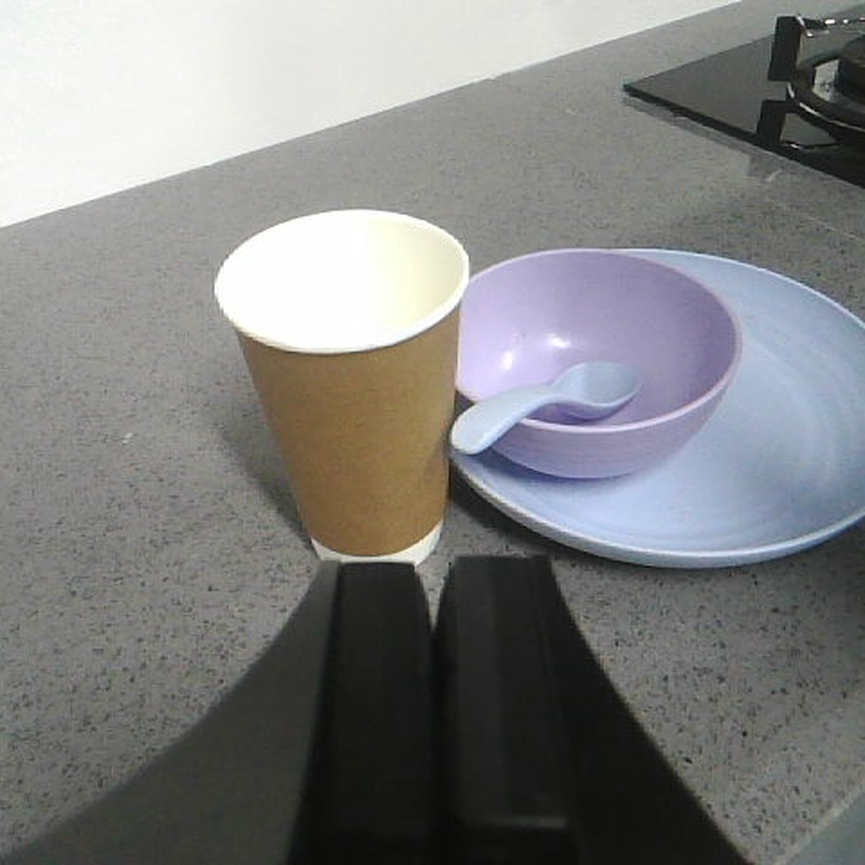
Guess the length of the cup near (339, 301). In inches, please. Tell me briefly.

I'd put the cup near (339, 301) at 5.6 inches.

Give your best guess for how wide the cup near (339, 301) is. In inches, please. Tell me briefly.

2.8 inches

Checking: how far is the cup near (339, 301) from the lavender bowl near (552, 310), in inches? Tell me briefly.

It's about 5.4 inches.

